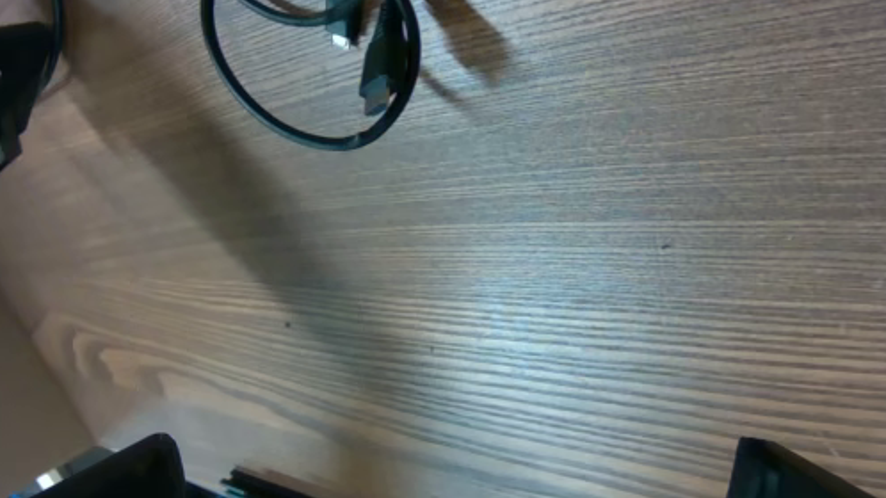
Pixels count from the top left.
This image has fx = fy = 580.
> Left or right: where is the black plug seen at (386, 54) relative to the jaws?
left
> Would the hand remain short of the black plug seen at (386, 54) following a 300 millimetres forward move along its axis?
no
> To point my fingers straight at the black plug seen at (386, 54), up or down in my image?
up
